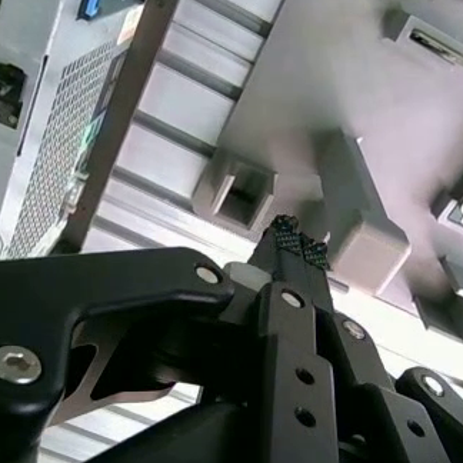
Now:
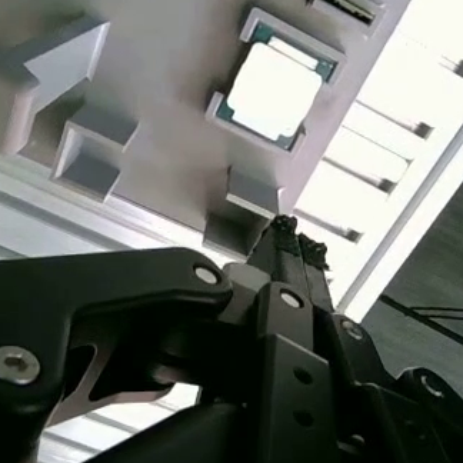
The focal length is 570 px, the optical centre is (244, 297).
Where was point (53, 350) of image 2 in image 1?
on the gripper
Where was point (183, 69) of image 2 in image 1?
[419, 177]
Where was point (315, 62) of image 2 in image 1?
out of view
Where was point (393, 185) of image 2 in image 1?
out of view
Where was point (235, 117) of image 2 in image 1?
out of view
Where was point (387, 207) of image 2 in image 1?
out of view
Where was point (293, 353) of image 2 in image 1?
on the gripper
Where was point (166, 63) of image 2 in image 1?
[404, 172]
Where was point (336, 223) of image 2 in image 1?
out of view
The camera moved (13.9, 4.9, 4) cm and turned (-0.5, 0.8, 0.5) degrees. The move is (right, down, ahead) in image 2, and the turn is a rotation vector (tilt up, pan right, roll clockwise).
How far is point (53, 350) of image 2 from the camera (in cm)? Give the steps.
Same point in image 1: it moves with the camera, so can't triangulate
Estimated depth ≈ 7.8 cm
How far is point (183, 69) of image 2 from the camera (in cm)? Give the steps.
Same point in image 1: (419, 177)
Lens distortion: small
With the camera's turn undone = (419, 177) rotated by (0.5, -0.8, -0.5) degrees = (410, 171)
Shift in x = 410 - 183 = 227 px
Pixels from centre = 410 - 244 = 166 px
Depth = (focal length · move right - pixels from centre · move ahead) / shift = (570 · 13.9 - 166 · 4) / 227 = (7923 - 664) / 227 = 7259 / 227 = 32.0 cm
